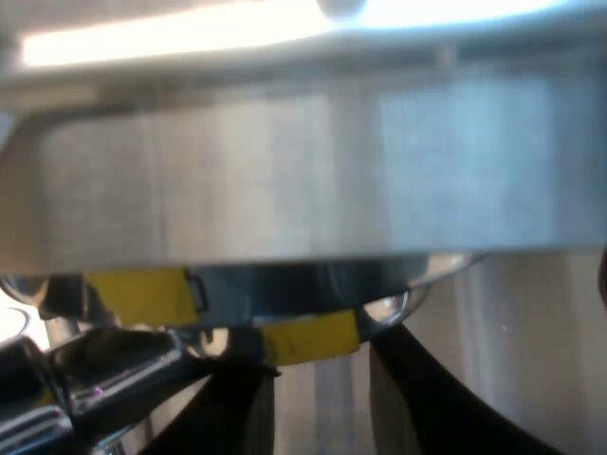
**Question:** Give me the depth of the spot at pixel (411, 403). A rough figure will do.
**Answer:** I'd estimate 3 in.

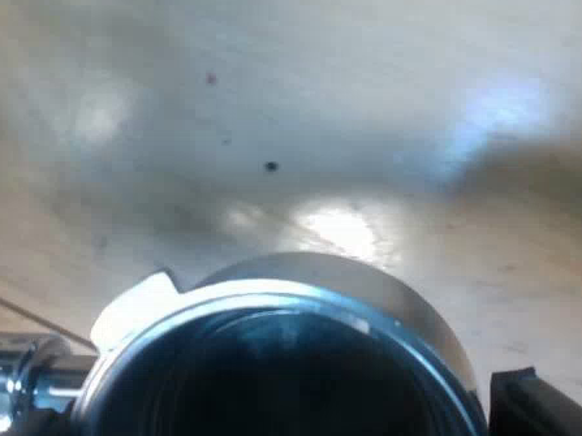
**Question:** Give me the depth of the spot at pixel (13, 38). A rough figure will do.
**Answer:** I'd estimate 13 in.

